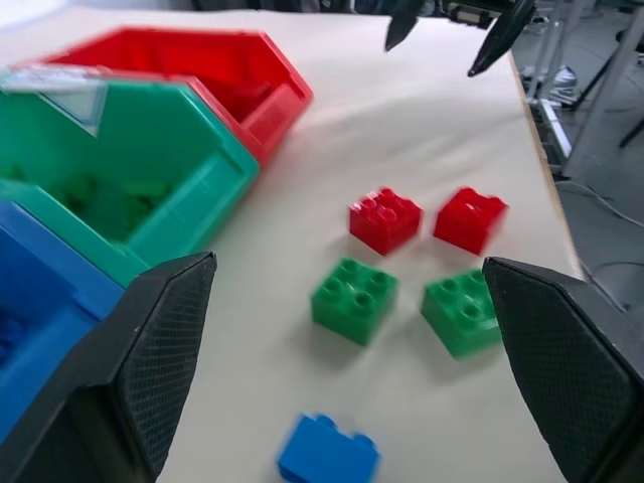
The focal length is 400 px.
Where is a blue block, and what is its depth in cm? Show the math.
Pixel: (327, 453)
Edges: (283, 448), (376, 448)
Span in pixels = 376 - 283 = 93 px
True span ≈ 3.3 cm
Distance from the camera = focal length * true span / span in pixels = 400 * 3.3 / 93 = 14.2 cm
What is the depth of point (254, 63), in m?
0.34
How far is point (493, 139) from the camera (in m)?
0.32
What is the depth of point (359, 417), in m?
0.16
